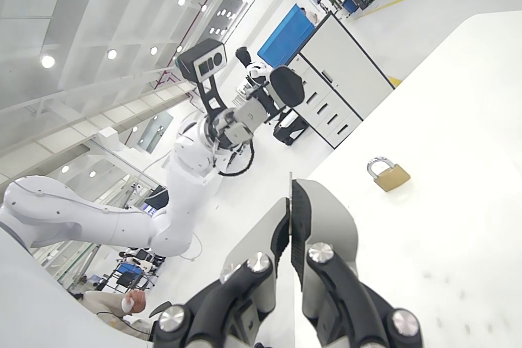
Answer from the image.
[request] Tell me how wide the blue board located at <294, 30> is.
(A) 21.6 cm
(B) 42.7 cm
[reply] A
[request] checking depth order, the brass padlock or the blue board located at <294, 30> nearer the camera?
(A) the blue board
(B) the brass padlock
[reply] B
